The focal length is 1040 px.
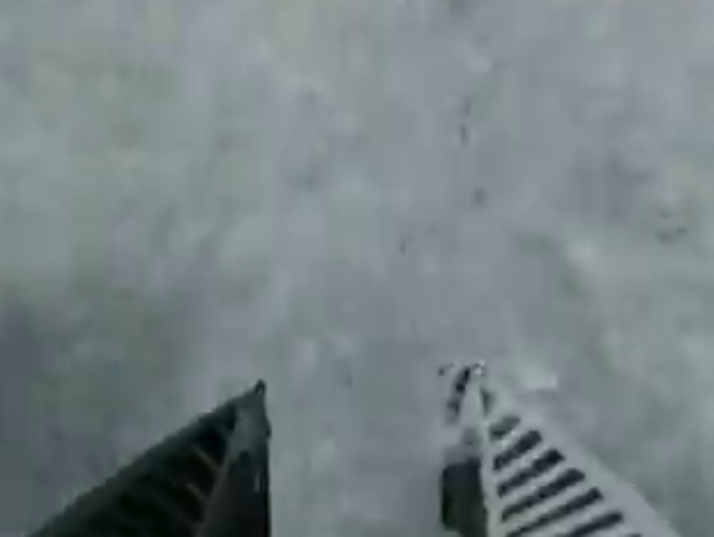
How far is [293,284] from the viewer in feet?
0.664

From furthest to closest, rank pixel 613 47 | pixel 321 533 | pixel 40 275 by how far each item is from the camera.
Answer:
1. pixel 613 47
2. pixel 40 275
3. pixel 321 533

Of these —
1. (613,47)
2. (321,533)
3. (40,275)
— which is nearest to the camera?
(321,533)

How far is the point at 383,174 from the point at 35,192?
0.072 metres

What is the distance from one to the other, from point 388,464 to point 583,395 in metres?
0.038

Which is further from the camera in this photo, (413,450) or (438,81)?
(438,81)

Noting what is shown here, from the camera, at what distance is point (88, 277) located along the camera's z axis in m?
0.204

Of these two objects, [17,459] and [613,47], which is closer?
[17,459]

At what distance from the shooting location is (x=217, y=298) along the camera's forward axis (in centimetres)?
20.1

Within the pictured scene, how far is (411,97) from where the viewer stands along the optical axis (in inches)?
8.70

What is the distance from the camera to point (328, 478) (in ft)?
0.611

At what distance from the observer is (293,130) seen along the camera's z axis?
0.218 m

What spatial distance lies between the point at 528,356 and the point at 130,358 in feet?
0.247

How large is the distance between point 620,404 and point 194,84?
110mm

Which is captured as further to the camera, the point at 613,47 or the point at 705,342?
the point at 613,47

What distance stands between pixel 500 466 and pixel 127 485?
4.1 cm

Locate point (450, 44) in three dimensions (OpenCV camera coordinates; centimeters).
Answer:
(2.0, -4.9, 22.7)

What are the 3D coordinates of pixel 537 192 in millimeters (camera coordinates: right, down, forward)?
(36, -15, 210)

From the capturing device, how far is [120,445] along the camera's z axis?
0.189m

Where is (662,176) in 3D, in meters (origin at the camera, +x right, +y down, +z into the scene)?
(0.061, -0.019, 0.212)

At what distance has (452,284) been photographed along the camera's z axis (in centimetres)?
20.2

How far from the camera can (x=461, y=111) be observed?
0.219 meters
